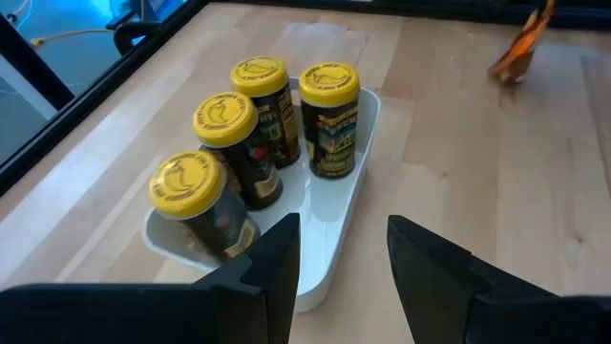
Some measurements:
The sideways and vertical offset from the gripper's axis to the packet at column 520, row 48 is two hundred thirty-two millimetres to the right and seventy-two millimetres up.
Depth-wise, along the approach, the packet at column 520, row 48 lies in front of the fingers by two hundred eighty-three millimetres.
